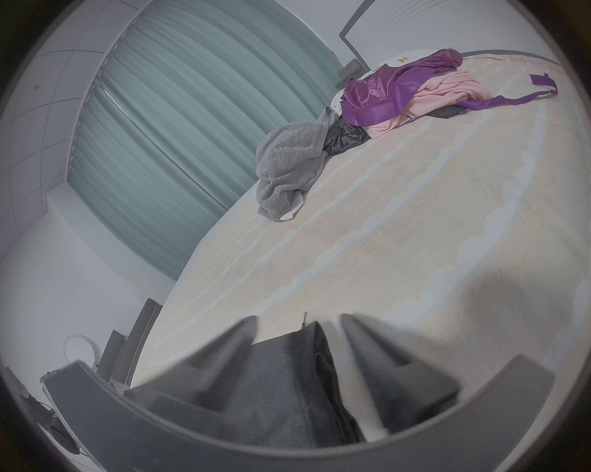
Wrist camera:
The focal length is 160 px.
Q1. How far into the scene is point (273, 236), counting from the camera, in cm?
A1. 25.4 cm

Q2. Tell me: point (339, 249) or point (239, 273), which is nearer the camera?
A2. point (339, 249)

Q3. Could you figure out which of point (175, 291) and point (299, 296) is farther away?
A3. point (175, 291)

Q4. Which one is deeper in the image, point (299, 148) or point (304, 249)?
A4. point (299, 148)

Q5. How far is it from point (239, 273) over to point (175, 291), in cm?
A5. 74.2 cm

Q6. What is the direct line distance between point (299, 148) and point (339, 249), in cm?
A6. 23.7 cm

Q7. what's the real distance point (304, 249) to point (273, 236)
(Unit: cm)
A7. 9.1 cm

